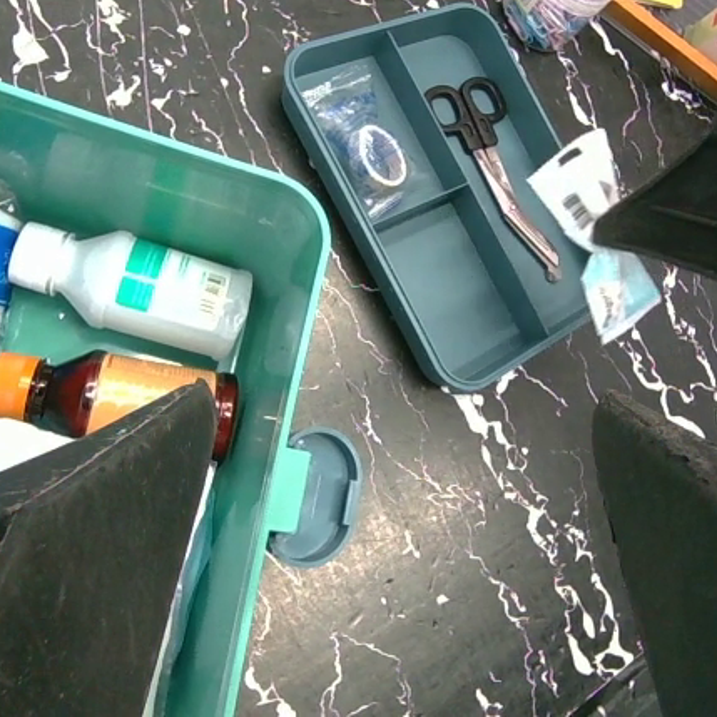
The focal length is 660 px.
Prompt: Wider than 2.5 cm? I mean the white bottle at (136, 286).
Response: yes

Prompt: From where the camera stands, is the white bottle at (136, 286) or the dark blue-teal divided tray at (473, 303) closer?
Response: the white bottle

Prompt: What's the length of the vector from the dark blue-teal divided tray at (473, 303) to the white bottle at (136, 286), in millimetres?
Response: roughly 197 mm

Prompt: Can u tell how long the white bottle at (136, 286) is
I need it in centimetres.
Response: roughly 10 cm

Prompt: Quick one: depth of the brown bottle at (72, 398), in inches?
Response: roughly 10 in

